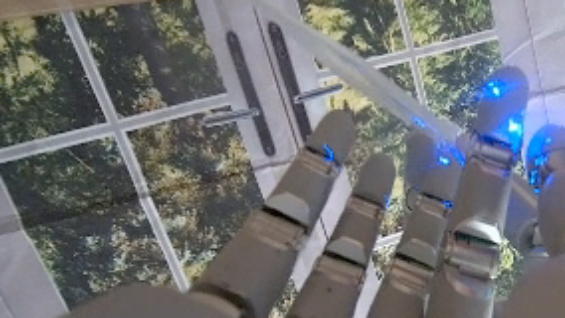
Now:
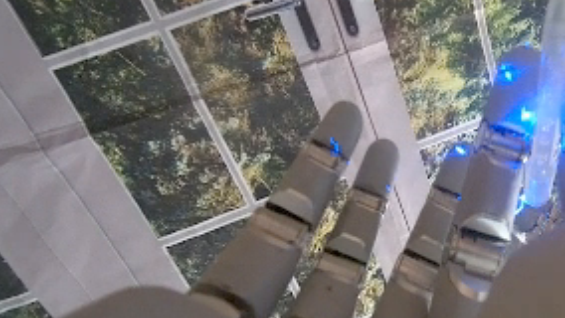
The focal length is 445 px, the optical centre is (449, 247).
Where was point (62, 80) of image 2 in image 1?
[4, 174]
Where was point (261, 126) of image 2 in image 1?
[209, 224]
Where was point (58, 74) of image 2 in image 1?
[0, 168]
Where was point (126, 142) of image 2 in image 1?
[62, 236]
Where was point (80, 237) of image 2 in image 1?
out of view
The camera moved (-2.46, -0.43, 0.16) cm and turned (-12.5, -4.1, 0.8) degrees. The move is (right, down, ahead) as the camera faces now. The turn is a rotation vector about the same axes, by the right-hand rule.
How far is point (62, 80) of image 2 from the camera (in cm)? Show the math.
Same point in image 1: (4, 174)
Lens distortion: small, but non-square pixels can throw off triangulation
Depth: about 45.3 cm
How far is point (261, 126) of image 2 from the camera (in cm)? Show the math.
Same point in image 1: (209, 224)
Lens distortion: small, but non-square pixels can throw off triangulation
Depth: about 51.1 cm
